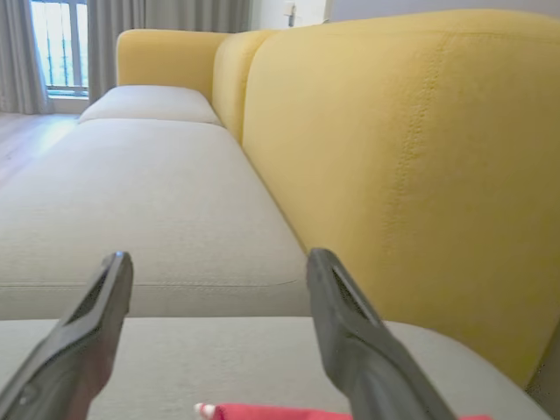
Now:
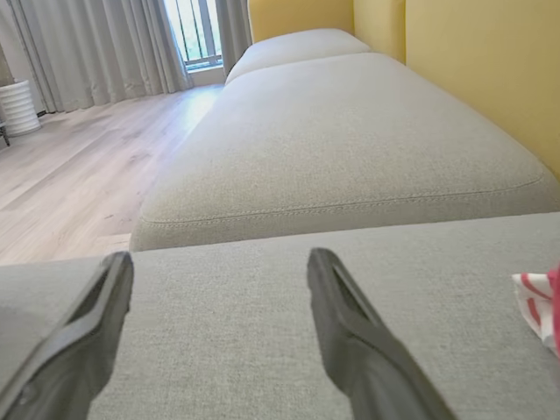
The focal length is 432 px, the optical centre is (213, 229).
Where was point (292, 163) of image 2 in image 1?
[94, 236]
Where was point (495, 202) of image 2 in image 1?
[261, 296]
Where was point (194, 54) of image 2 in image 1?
[58, 81]
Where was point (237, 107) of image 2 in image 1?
[69, 158]
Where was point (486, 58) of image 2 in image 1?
[287, 159]
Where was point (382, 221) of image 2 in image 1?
[164, 305]
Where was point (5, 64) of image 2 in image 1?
out of view
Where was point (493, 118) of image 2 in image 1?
[286, 212]
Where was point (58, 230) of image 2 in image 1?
out of view
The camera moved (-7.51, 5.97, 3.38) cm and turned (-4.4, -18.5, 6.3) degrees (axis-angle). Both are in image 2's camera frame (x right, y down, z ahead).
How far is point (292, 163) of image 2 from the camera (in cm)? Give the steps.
Same point in image 1: (94, 236)
Lens distortion: small
With the camera's turn undone = (94, 236) rotated by (4.4, 18.5, -6.3) degrees = (236, 208)
Disparity in x = 236 − 292 = -56 px
Pixels from centre = 236 − 213 = 23 px
Depth = (focal length × move right − pixels from centre × move ahead) / disparity = (432 × (-7.51) − 23 × 3.38) / (-56) = (-3244.32 − 77.74) / (-56) = -3322.06 / (-56) = 59.3 cm
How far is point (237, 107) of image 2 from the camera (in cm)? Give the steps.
Same point in image 1: (69, 158)
Lens distortion: small
With the camera's turn undone = (69, 158) rotated by (4.4, 18.5, -6.3) degrees = (204, 136)
Disparity in x = 204 − 237 = -33 px
Pixels from centre = 204 − 213 = -9 px
Depth = (focal length × move right − pixels from centre × move ahead) / disparity = (432 × (-7.51) − (-9) × 3.38) / (-33) = (-3244.32 − (-30.42)) / (-33) = -3213.9 / (-33) = 97.4 cm
